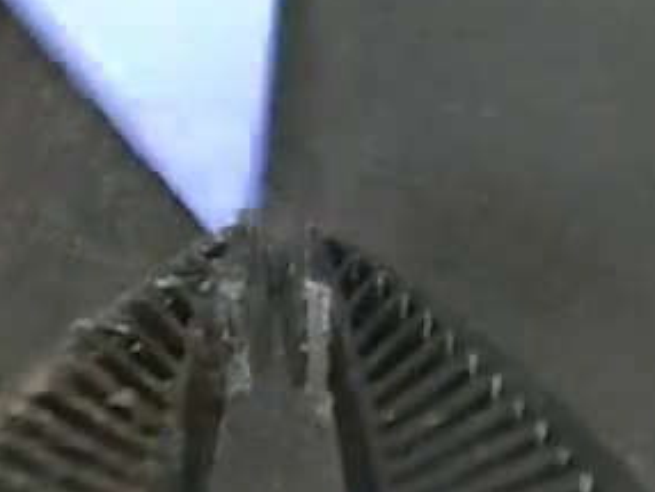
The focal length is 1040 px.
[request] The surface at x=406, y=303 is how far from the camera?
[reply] roughly 4.6 inches
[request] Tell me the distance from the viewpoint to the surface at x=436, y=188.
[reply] roughly 7.2 inches
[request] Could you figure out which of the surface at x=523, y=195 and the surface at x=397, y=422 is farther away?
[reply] the surface at x=523, y=195
